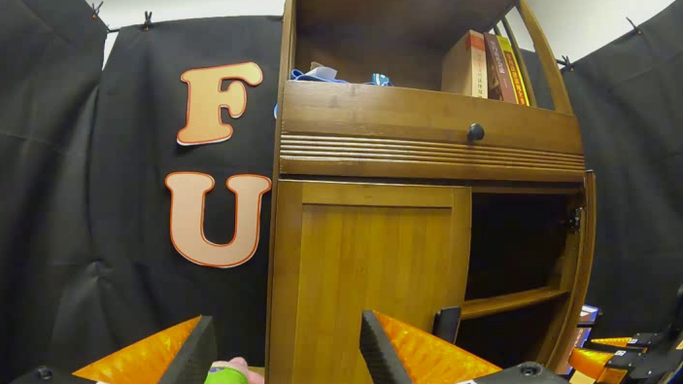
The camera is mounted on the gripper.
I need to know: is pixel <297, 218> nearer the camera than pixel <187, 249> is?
Yes.
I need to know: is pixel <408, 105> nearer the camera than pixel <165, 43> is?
Yes.
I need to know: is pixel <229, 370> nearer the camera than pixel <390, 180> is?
No.
